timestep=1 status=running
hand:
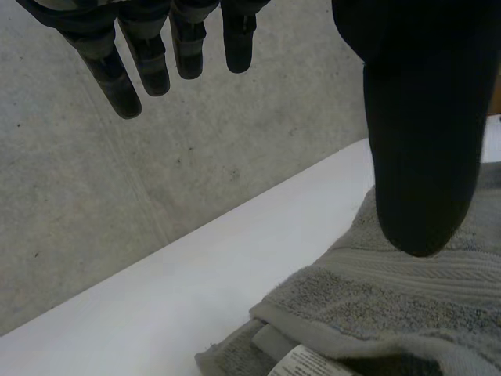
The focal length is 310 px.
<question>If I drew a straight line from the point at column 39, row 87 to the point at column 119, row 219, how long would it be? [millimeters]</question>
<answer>About 277 mm, straight-line.</answer>
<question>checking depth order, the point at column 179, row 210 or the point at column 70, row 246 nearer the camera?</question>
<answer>Closer: the point at column 70, row 246</answer>
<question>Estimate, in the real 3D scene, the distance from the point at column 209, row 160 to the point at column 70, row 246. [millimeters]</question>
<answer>Best guess: 327 mm.</answer>
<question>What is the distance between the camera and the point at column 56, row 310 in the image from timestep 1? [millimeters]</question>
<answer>Its depth is about 536 mm.</answer>
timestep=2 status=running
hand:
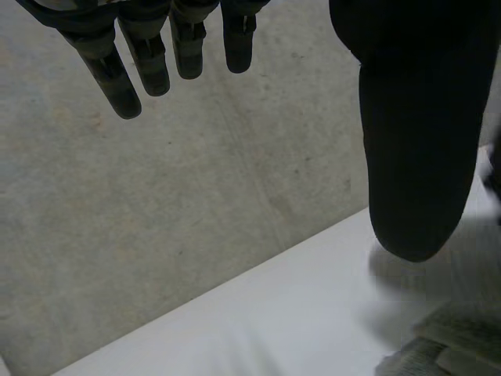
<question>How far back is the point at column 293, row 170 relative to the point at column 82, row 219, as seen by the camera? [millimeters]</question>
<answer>Approximately 114 mm.</answer>
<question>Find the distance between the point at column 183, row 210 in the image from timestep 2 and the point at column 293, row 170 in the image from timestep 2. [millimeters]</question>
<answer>Close to 261 mm.</answer>
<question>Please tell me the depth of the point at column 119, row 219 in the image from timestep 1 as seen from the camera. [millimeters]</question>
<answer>The camera is 609 mm from the point at column 119, row 219 in the image from timestep 1.</answer>
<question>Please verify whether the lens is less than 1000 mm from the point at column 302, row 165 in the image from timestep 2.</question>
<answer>Yes.</answer>
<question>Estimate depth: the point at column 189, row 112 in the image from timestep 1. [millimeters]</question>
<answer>The camera is 681 mm from the point at column 189, row 112 in the image from timestep 1.</answer>
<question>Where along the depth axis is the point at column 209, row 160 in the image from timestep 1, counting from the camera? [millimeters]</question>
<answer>Close to 703 mm.</answer>
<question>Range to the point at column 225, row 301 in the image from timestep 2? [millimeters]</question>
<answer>Maybe 587 mm.</answer>
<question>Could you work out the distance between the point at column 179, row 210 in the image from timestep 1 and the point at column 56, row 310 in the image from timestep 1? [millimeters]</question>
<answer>About 284 mm.</answer>
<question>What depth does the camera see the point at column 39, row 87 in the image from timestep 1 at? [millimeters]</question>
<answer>544 mm, roughly.</answer>
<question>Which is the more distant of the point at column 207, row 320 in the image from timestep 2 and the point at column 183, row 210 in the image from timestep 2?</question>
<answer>The point at column 183, row 210 in the image from timestep 2, it's more distant.</answer>
